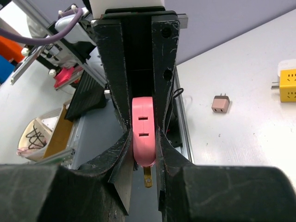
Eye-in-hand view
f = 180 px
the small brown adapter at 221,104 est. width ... 4.8 centimeters
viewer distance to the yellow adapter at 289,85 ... 41.5 centimeters
